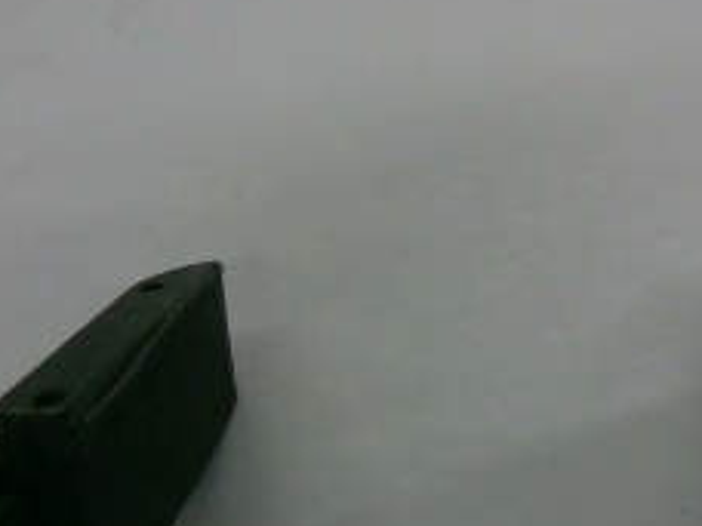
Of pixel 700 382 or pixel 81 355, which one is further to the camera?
pixel 700 382

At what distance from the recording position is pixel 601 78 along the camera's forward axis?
15.4 cm

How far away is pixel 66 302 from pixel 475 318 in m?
0.084

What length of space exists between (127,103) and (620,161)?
0.379 ft

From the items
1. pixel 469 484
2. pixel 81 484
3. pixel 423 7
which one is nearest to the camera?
pixel 81 484

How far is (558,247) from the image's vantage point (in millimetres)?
138

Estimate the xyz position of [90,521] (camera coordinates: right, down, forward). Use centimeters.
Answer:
(-2.6, 2.6, 7.3)

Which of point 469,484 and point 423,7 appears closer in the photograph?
point 469,484

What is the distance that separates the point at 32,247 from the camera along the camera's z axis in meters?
0.152

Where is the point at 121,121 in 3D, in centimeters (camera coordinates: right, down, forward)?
(-5.2, -3.3, 16.3)

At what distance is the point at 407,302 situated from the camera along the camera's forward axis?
13.7 centimetres

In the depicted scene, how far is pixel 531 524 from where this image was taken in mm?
116

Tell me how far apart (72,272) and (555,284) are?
10.1 centimetres

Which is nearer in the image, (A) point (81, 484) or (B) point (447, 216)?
(A) point (81, 484)

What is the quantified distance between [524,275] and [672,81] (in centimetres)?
6.4

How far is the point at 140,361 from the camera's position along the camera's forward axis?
79 millimetres

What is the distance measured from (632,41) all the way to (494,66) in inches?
1.42

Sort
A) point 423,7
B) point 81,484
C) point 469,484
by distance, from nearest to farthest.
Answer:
point 81,484, point 469,484, point 423,7

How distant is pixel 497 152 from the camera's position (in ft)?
0.489

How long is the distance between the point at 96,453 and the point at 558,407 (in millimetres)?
83

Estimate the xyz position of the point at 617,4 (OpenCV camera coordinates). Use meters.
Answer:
(0.069, -0.067, 0.163)

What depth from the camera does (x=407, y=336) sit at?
0.134m

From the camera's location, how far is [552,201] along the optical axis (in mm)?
142
